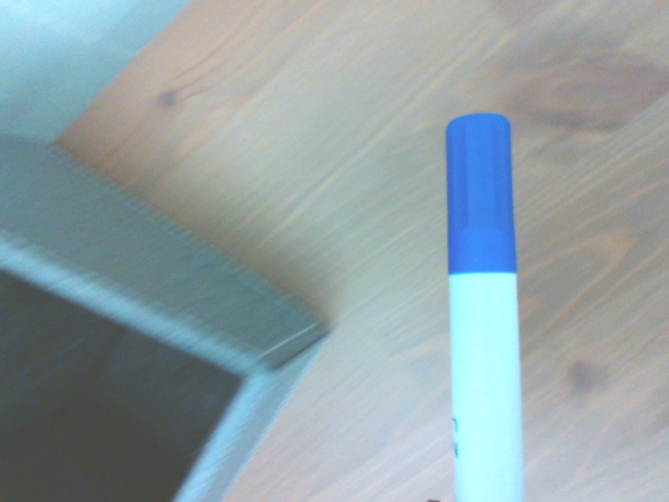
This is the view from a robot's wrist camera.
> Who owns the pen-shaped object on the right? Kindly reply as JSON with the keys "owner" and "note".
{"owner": null, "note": "The owner cannot be determined from the photo."}
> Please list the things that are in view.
Marker, grey box-like object, wooden surface, pale blue area
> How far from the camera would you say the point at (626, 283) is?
20.5 cm.
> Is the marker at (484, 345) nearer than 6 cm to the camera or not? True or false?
False.
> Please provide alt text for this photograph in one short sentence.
A marker with a blue cap appears above a wooden surface beside a grey, open box-like object.
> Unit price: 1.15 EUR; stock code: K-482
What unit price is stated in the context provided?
1.15 EUR
